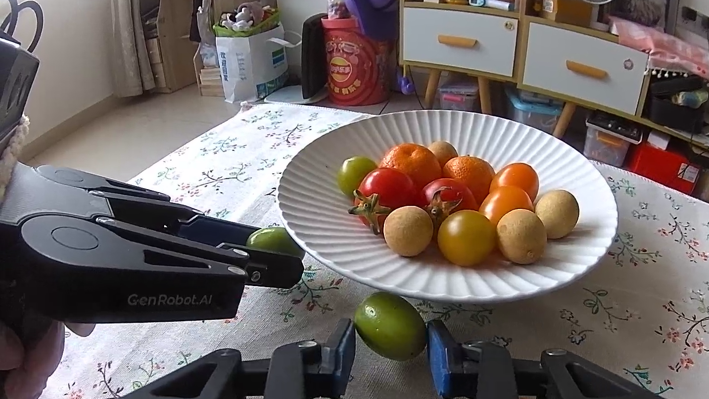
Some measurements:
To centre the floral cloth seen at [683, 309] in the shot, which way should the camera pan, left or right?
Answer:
right
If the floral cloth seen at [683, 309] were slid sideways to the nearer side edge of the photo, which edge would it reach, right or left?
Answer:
right
